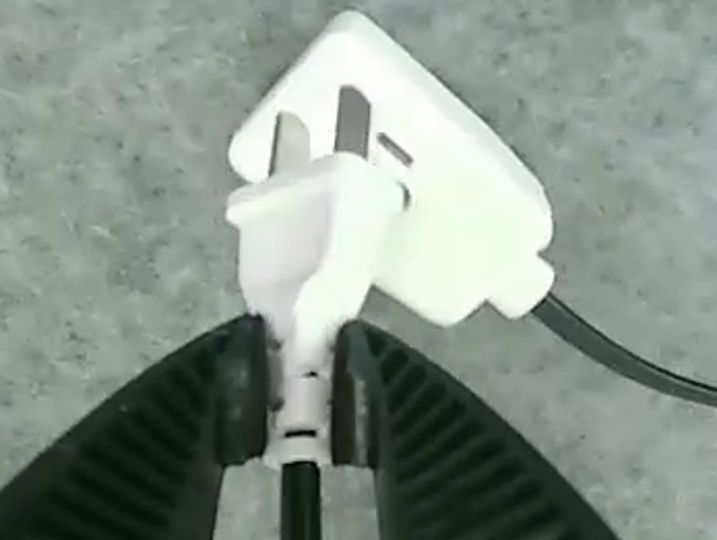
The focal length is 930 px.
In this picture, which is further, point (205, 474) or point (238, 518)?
point (238, 518)

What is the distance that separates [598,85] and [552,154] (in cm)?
1.4

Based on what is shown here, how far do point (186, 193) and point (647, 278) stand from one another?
0.09 metres

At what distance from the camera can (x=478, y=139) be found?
148 mm

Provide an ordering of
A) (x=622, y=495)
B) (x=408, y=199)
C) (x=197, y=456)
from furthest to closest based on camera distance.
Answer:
(x=622, y=495) > (x=408, y=199) > (x=197, y=456)

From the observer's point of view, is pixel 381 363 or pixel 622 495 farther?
pixel 622 495

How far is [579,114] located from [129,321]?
96 mm

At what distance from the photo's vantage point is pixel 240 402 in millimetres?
115

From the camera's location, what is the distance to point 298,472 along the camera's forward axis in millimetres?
124

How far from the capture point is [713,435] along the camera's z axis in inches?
7.68

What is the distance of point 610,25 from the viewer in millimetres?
152

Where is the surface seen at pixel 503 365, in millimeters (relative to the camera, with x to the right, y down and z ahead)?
(29, 19, 189)

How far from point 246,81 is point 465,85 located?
1.50 inches

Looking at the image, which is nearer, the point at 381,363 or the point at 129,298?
the point at 381,363

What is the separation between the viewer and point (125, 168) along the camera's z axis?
0.557 ft

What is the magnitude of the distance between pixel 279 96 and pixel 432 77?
0.03 meters

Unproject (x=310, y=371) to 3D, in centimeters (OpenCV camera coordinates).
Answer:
(-0.7, 1.4, 12.9)

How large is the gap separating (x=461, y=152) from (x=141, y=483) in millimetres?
74

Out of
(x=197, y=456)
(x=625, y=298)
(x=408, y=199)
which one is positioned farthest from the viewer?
(x=625, y=298)

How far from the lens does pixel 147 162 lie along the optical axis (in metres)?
0.17

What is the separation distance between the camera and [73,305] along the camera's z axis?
0.609 ft

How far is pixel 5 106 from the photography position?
0.17 metres

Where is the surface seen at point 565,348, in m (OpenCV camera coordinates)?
(0.041, 0.015, 0.186)
